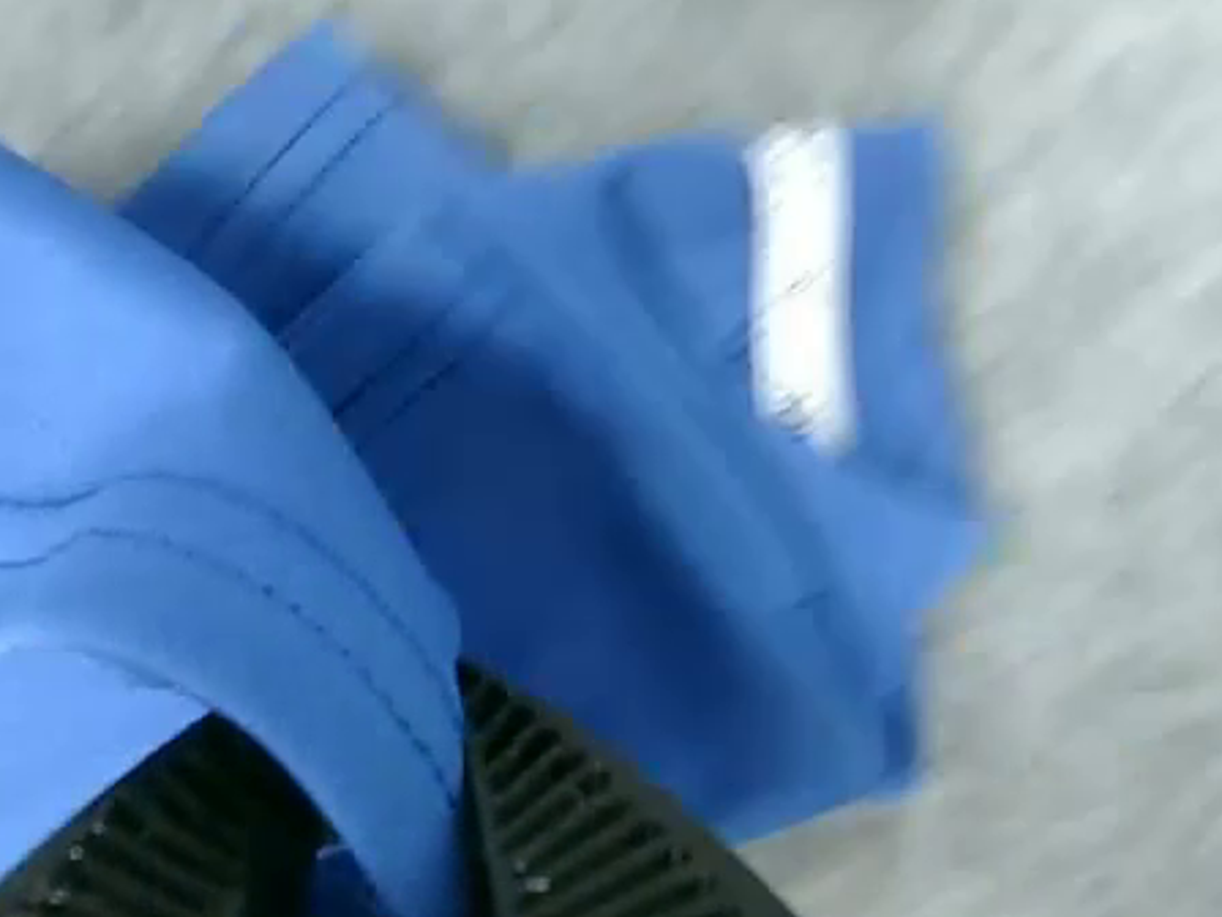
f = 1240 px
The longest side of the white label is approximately 4.7 cm.
